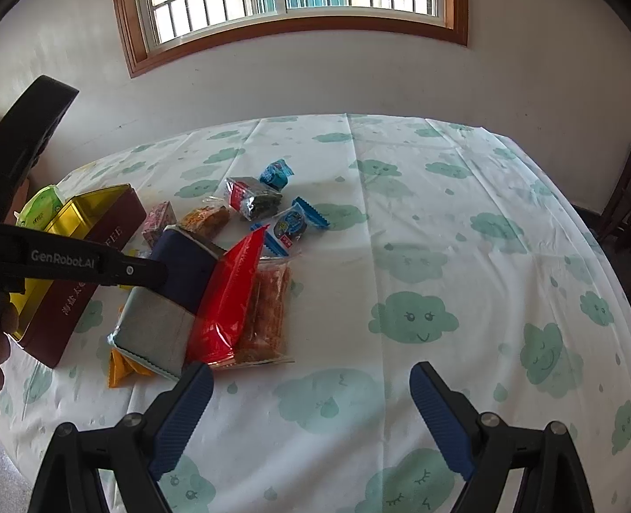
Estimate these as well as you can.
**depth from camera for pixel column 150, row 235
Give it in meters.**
Around 0.236 meters

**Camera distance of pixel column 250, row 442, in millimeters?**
Around 131 millimeters

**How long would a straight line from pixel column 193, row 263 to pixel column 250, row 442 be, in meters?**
Around 0.141 meters

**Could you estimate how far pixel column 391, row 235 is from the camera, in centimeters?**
Around 24.6 centimeters

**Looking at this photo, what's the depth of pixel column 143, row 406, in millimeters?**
Around 143 millimeters

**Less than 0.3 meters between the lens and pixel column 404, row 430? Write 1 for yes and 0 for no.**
1

